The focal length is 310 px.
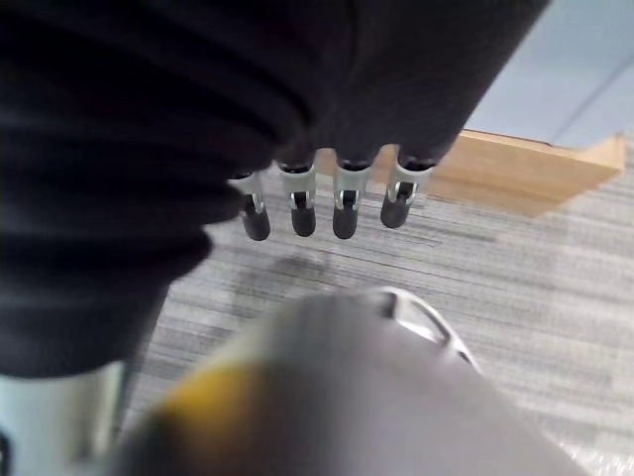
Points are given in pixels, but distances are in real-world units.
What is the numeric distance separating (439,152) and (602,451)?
702mm

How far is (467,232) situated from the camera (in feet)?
1.977

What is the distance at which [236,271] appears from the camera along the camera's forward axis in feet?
2.017

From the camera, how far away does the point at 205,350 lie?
0.591 metres

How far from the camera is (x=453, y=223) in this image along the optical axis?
1.993ft

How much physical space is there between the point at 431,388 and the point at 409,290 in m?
0.464

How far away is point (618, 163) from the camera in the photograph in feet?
1.393

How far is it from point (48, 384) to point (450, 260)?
24.44 inches

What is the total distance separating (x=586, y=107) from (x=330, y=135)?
39.2cm

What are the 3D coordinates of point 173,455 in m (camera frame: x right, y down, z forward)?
(-0.040, 0.063, 0.098)

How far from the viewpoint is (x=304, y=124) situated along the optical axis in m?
0.082

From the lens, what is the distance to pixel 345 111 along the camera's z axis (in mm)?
93

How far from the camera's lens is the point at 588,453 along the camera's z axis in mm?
513

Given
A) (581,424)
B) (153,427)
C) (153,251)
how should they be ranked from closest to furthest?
(153,251) → (153,427) → (581,424)

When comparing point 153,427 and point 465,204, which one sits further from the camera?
point 465,204

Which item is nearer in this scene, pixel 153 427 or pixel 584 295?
pixel 153 427

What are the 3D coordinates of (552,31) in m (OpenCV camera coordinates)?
(0.216, -0.192, 0.267)

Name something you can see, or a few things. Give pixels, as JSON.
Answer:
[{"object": "wooden pallet", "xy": [515, 173]}]
